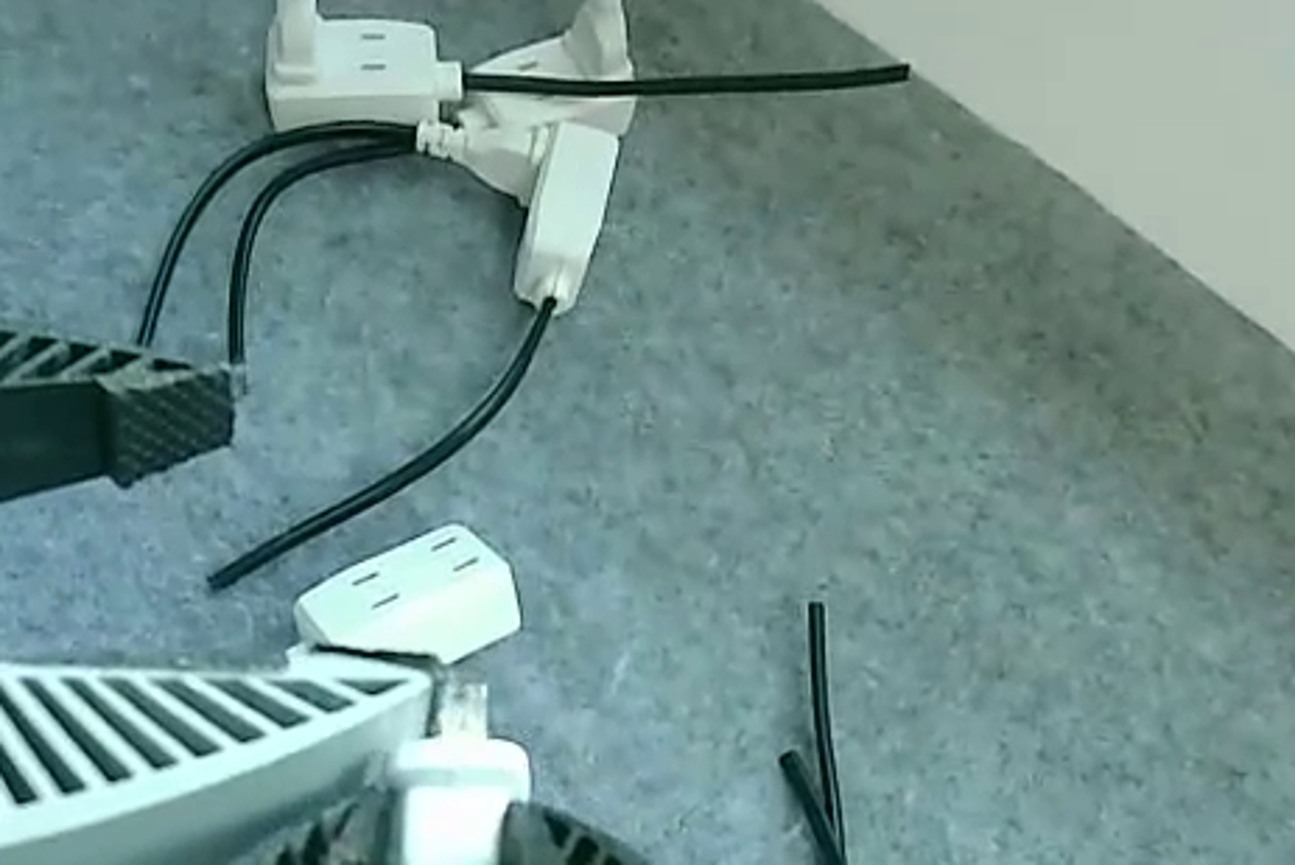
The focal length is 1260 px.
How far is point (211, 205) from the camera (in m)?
0.361
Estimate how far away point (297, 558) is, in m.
0.322
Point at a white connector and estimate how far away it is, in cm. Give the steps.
Position in the image: (331, 68)
Endpoints: (269, 29), (432, 29)
Size in the image = 432 - 269 = 163 px
Real size ≈ 4.9 cm
Distance from the camera = focal length * real size / size in the image = 1260 * 4.9 / 163 = 37.9 cm
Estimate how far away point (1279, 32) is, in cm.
37.2
